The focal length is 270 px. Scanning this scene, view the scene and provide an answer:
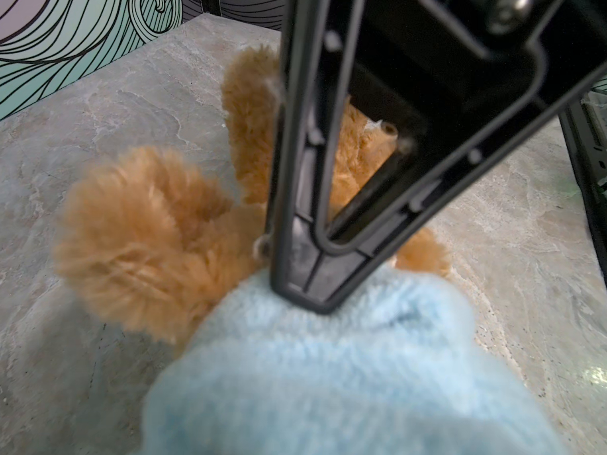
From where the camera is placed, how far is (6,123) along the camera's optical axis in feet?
1.180

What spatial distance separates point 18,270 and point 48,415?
0.422 ft

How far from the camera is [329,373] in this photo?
5.4 centimetres

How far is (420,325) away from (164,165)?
0.085 m

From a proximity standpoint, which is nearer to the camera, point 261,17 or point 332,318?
point 332,318

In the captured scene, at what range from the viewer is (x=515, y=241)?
0.907ft

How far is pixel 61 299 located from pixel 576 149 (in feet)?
2.077

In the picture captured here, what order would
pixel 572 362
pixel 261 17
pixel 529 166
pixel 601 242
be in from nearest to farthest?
pixel 572 362
pixel 601 242
pixel 529 166
pixel 261 17

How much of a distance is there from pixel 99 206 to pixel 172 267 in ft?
0.079

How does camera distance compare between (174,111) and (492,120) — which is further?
(174,111)

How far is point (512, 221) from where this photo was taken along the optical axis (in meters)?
0.293

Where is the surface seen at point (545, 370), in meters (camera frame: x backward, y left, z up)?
(-0.203, -0.193, -0.106)

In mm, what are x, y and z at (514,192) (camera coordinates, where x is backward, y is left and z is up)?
(-321, -259, 40)

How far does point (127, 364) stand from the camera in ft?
0.648

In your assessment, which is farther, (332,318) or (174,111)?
(174,111)

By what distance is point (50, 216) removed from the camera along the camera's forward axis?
274mm

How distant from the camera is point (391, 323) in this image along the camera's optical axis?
6.3 cm

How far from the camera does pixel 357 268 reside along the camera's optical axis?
0.196 feet

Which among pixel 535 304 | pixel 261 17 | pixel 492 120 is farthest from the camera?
pixel 261 17

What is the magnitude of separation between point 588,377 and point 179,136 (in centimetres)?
47.1

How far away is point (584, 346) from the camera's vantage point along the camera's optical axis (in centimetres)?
21.4

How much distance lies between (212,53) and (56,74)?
0.239 metres

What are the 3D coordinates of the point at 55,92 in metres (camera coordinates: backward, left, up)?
(-0.441, 0.388, 0.198)
